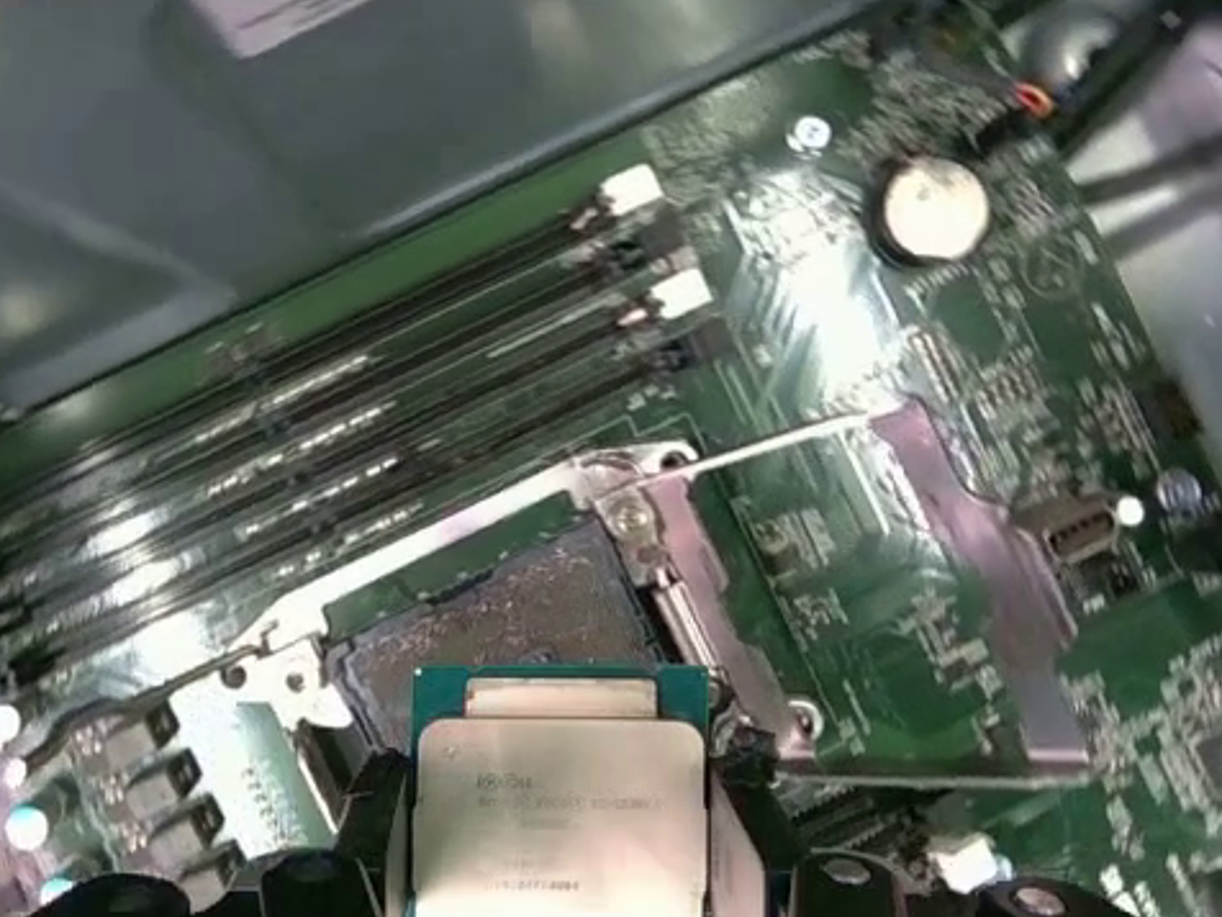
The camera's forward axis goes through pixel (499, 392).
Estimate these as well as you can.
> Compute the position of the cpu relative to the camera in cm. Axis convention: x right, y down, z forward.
(0.8, 6.3, 15.1)
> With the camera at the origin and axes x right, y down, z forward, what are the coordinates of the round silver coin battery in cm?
(8.3, -3.6, 19.4)
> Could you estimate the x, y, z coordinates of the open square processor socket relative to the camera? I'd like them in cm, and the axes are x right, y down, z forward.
(0.1, 4.4, 19.4)
